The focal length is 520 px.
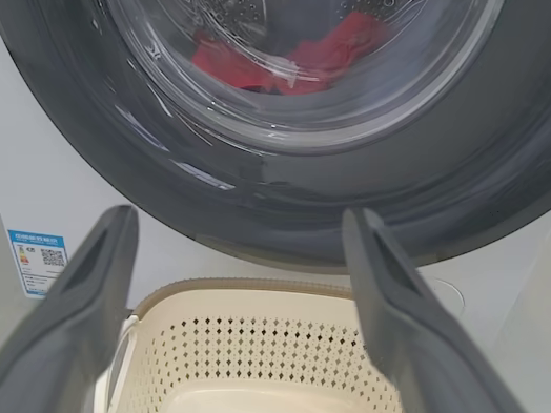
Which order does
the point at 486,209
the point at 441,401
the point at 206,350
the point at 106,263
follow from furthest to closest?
the point at 206,350 > the point at 486,209 > the point at 106,263 > the point at 441,401

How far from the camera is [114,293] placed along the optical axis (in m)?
0.089

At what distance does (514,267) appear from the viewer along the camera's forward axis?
1.844 ft

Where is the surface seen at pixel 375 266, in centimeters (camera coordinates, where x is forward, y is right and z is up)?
(8.7, 1.7, -1.0)

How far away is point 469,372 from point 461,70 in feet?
1.257

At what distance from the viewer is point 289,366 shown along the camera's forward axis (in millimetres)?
595

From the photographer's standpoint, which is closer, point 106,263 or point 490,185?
point 106,263

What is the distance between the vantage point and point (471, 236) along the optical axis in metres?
0.377

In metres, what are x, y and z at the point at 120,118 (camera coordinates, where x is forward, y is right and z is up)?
(0.437, -0.135, 0.077)

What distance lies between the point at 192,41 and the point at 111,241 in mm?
419

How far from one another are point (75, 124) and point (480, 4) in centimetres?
34.6

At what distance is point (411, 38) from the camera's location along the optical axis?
44.3 centimetres

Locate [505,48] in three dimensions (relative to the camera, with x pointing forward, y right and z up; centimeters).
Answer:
(38.6, 17.3, 11.9)

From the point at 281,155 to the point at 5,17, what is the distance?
0.836 feet

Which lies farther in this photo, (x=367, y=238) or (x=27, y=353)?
(x=367, y=238)

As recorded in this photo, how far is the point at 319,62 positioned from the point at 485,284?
30.4cm

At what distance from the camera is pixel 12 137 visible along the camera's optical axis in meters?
0.502

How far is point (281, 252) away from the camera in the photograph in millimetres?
429

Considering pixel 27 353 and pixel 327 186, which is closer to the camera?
pixel 27 353

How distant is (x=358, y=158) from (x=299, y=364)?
0.917 ft

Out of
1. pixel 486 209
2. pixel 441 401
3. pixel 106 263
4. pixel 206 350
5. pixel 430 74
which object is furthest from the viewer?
pixel 206 350

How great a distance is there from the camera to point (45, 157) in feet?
1.685

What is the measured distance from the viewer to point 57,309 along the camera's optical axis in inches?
3.12
